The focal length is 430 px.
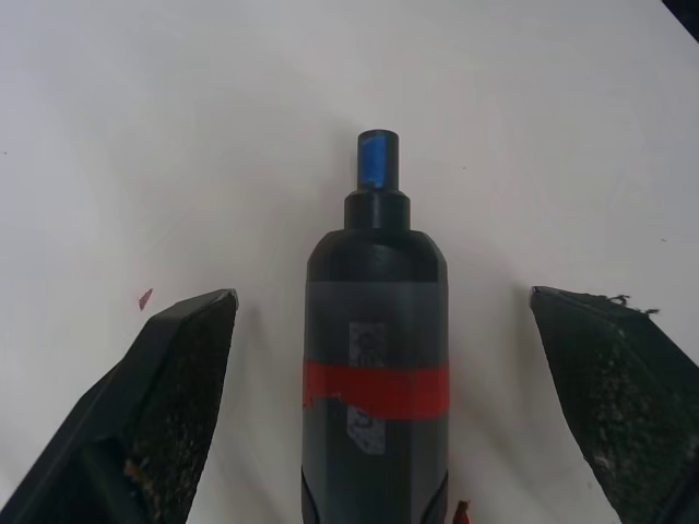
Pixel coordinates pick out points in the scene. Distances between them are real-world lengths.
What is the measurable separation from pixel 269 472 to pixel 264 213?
6.9 centimetres

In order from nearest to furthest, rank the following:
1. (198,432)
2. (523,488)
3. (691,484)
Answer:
(691,484) → (198,432) → (523,488)

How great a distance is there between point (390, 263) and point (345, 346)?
1.8cm

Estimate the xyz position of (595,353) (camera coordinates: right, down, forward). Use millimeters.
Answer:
(43, 16, 74)

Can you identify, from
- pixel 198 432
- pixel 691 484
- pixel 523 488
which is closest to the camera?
pixel 691 484

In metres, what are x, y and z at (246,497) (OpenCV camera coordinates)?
(-0.027, 0.061, 0.112)

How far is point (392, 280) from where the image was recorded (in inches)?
3.31

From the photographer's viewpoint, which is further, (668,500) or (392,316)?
(392,316)

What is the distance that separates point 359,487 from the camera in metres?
0.08

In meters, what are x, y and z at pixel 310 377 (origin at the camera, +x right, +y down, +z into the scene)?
(-0.008, 0.024, 0.090)

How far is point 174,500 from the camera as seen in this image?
0.216 feet

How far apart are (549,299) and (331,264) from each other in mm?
48

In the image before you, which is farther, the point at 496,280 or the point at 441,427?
the point at 496,280

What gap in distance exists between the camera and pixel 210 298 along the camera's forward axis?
0.306 feet

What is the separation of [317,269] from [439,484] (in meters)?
0.05

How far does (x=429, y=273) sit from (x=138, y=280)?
0.09 metres

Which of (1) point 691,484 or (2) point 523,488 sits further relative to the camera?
(2) point 523,488

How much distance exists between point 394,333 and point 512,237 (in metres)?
0.05

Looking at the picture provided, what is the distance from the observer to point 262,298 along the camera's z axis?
4.61 inches

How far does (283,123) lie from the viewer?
0.12 metres

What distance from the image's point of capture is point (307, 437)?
0.09 meters

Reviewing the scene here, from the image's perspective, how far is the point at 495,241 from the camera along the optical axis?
0.11 meters

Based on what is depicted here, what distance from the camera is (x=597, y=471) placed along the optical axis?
0.07 m
